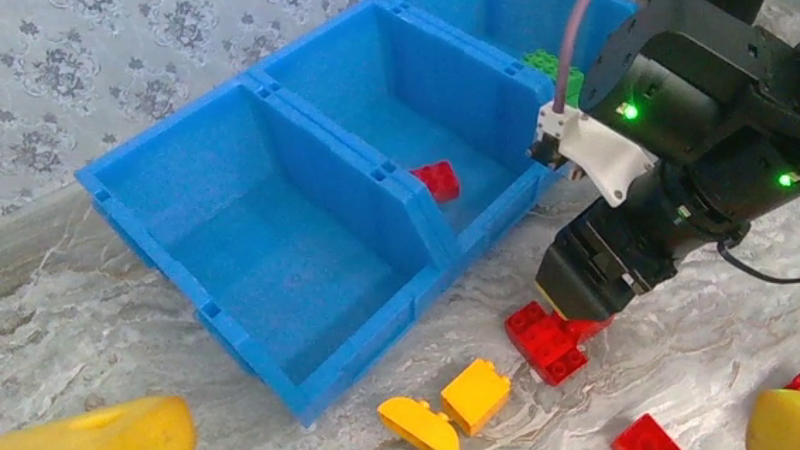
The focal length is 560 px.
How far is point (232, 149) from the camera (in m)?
0.486
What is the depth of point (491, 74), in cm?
47.4
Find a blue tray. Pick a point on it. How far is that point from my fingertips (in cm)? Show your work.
Where the fingertips would meet: at (467, 424), depth ≈ 9.3 cm
Blue tray: at (272, 197), depth ≈ 52.5 cm
Forward = object depth − fingertip depth = 52.5 − 9.3 = 43.2 cm
Right of the fingertips ≈ -17.9 cm
Down from the fingertips ≈ -5.3 cm
Straight-line distance = √(forward² + right² + down²) = √(43.2² + (-17.9)² + (-5.3)²) = 47.1 cm
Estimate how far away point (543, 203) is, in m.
0.526
